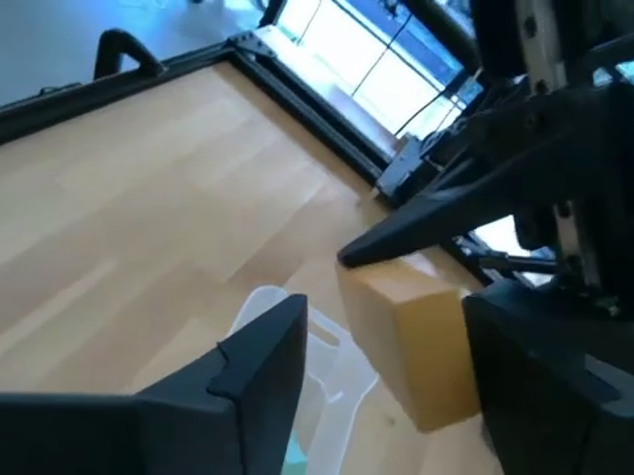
1. Is it more than 200 mm in a straight line from the gripper's fingertips to the white plastic tub near <341, 378>?
Yes
2. quick one: in the image, would the tan block near <402, 304> go down or up to get to the white plastic tub near <341, 378>?
Down
3. Does the white plastic tub near <341, 378> lie closer to the camera than the tan block near <402, 304>, or farther from it?
Farther
